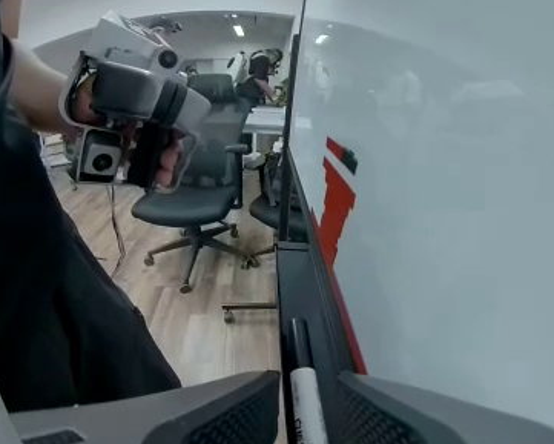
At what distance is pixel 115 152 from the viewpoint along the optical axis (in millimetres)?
181

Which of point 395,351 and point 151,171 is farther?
point 151,171

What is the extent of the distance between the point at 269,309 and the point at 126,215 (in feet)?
5.362

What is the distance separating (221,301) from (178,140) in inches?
46.81

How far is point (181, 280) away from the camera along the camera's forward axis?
1.349 metres

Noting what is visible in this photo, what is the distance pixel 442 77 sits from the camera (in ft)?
0.264

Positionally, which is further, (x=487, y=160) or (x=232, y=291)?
(x=232, y=291)

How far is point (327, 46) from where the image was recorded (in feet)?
0.932

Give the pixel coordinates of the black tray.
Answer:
(290, 286)

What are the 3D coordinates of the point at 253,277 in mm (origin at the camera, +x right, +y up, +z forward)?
(-147, -338, 1413)

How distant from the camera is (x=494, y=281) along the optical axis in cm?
5.2

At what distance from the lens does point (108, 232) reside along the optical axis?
1750 millimetres

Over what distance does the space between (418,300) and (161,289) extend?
1.438 m

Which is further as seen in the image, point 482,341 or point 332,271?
point 332,271

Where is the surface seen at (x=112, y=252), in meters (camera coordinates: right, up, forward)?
(-1.196, -0.184, 1.540)

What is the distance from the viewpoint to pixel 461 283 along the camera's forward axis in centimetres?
6.6

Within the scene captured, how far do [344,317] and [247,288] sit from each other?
1.226 metres

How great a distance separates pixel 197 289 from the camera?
4.266 ft
